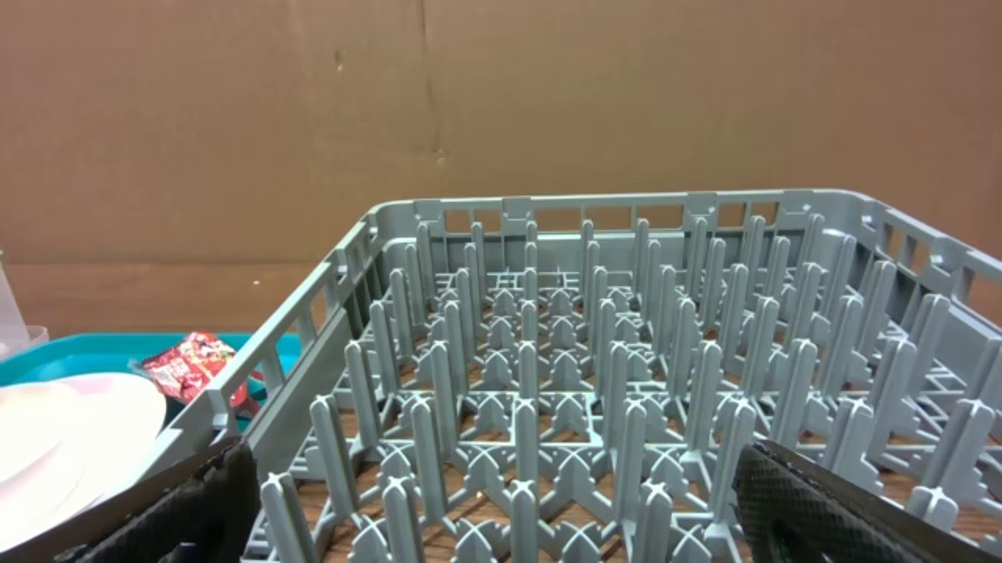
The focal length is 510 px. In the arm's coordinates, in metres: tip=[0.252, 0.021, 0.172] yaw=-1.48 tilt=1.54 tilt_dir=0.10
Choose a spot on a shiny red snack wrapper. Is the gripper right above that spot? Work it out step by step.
Shiny red snack wrapper: pixel (182, 368)
Spot straight below the gripper: below the picture
Gap right in the picture ≈ -0.264 m
Gap up in the picture ≈ 0.261 m
Picture right, in the arm's axes = (cos(yaw), sin(yaw)) = (cos(-1.48), sin(-1.48)) = (0.091, -0.996)
Picture up, in the arm's axes = (-sin(yaw), cos(yaw)) = (0.996, 0.091)
Move = gap right * picture right + gap up * picture up = -0.264 * (0.091, -0.996) + 0.261 * (0.996, 0.091) = (0.236, 0.287) m
New position = tip + move = (0.252, 0.021) + (0.236, 0.287) = (0.488, 0.308) m
Distance to move = sqrt(0.236^2 + 0.287^2) = 0.372 m
Lined up (within 0.02 m)? 0.372 >= 0.02, so no
